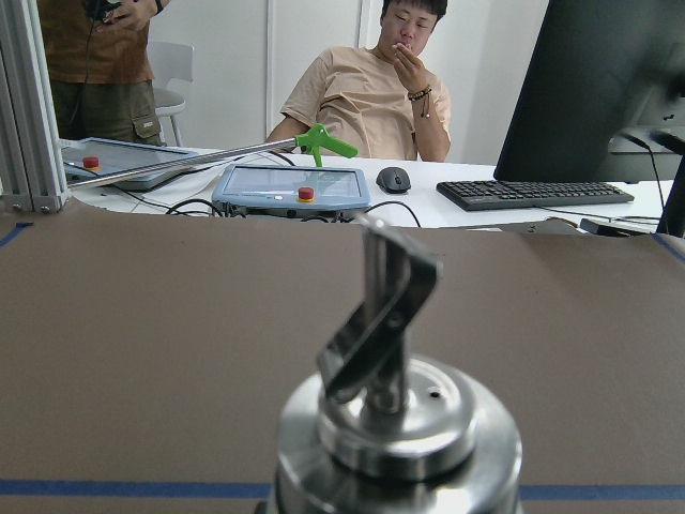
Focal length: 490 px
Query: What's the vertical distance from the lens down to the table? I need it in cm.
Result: 25.7 cm
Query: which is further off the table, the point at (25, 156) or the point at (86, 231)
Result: The point at (25, 156)
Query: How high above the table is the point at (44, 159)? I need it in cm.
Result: 7.2 cm
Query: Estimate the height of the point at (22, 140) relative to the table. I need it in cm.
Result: 9.3 cm
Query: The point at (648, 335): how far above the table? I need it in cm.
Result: 0.0 cm
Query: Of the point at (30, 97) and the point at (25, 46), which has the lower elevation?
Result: The point at (30, 97)
